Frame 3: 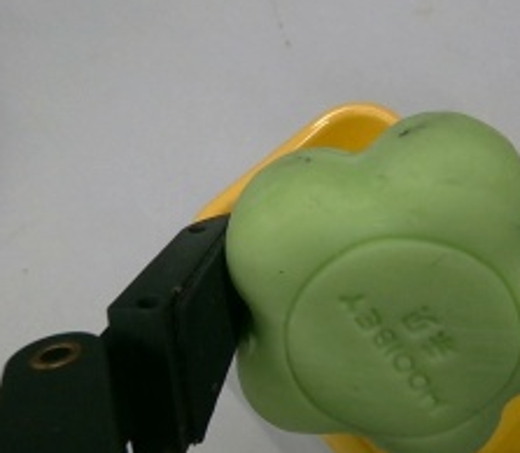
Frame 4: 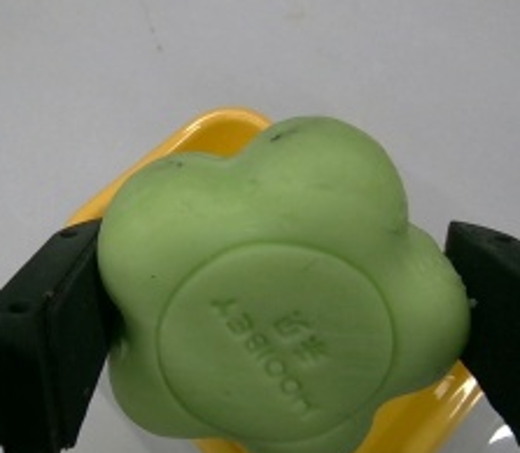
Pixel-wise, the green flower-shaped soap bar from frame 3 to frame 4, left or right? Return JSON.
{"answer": "left"}
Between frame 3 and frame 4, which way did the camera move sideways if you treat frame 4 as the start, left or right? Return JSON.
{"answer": "left"}
